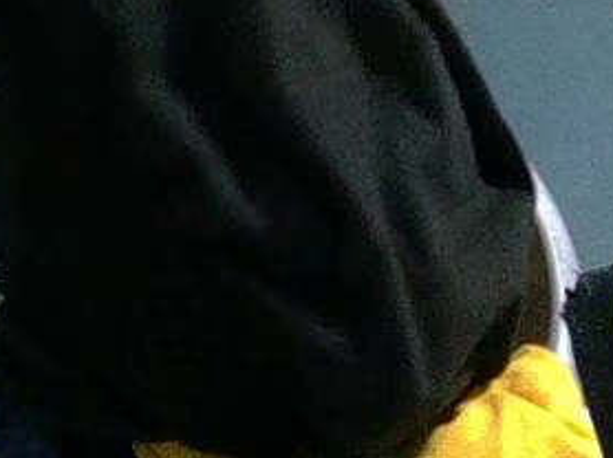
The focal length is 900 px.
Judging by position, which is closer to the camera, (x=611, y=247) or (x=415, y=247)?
(x=415, y=247)

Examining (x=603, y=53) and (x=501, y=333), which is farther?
(x=603, y=53)

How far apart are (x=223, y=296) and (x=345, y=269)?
3.6 cm

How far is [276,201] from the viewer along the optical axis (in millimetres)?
252

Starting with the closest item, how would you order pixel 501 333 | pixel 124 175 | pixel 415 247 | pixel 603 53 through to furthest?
pixel 124 175 < pixel 415 247 < pixel 501 333 < pixel 603 53

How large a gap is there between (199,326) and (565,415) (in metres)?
0.142

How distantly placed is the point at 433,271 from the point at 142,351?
93 millimetres

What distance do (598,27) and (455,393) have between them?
0.219 meters

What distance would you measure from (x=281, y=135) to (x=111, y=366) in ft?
0.295

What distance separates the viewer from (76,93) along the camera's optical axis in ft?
0.765

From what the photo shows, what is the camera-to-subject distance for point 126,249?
0.249m

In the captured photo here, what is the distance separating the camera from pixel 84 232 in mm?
247

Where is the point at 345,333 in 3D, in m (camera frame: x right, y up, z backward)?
(0.011, -0.031, -0.266)

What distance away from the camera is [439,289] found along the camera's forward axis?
286 mm

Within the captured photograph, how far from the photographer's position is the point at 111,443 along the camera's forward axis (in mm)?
314

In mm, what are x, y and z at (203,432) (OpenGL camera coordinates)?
(-35, -68, -296)

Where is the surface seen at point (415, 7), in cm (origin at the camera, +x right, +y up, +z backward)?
(3.6, 7.4, -30.8)

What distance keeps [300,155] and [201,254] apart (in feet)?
0.127

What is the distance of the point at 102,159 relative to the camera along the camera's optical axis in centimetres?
23.8

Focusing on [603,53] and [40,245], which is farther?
[603,53]

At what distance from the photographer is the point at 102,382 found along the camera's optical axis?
0.916 feet

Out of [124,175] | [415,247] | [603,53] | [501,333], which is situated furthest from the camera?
[603,53]

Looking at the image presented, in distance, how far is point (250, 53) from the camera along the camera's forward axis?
240 mm
